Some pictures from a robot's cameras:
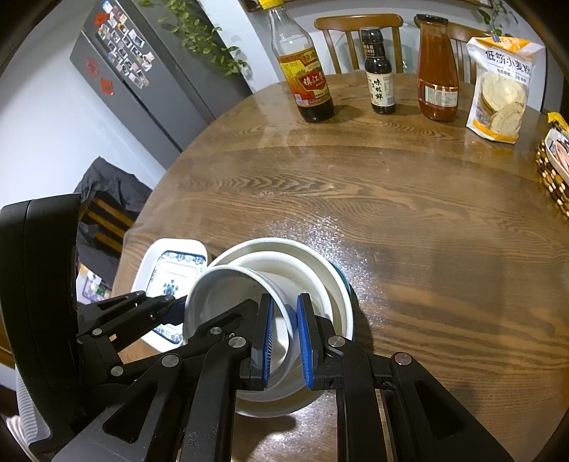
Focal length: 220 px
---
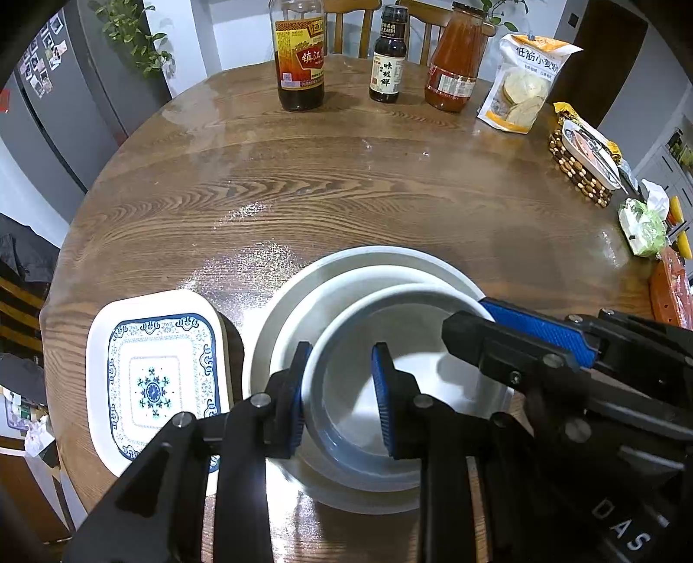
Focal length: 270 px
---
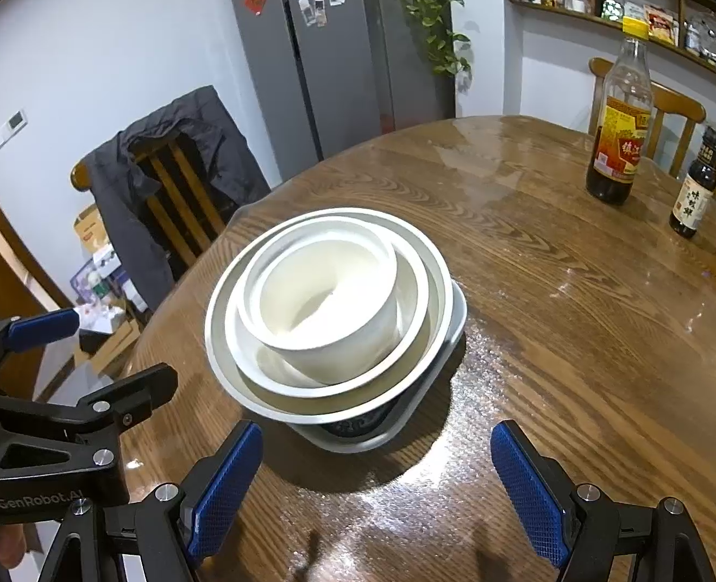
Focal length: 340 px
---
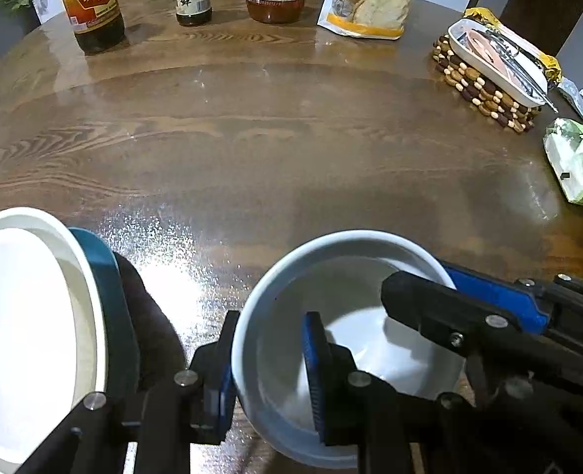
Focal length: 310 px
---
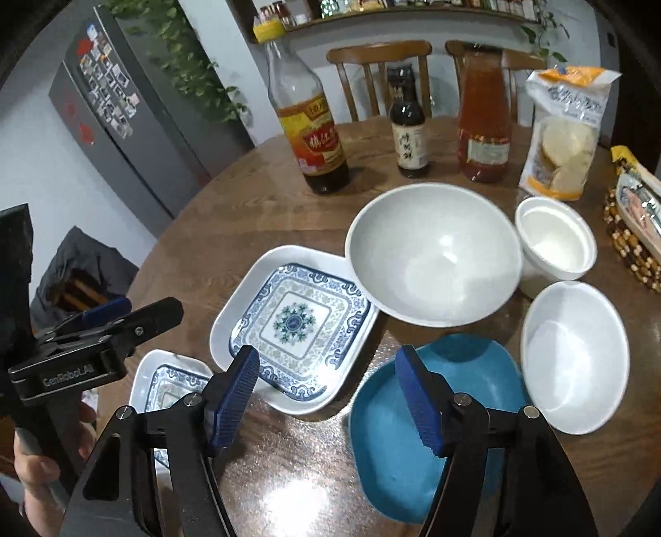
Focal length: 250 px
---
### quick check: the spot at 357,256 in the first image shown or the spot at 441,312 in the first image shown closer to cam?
the spot at 441,312 in the first image shown

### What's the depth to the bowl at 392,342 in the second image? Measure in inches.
4.7 in

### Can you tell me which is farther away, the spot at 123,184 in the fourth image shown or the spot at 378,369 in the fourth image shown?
the spot at 123,184 in the fourth image shown

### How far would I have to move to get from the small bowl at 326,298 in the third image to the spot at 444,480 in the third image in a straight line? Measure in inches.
5.1 in

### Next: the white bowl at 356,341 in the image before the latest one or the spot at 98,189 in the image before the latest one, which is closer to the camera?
the white bowl at 356,341 in the image before the latest one

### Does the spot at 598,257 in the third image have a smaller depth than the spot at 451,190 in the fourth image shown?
no

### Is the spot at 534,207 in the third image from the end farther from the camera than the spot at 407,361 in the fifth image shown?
yes

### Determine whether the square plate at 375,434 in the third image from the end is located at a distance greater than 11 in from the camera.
no

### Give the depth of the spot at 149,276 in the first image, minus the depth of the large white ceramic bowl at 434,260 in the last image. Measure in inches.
2.7 in

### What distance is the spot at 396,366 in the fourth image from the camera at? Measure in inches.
4.4 in

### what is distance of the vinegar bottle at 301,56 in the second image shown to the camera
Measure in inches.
8.8 in

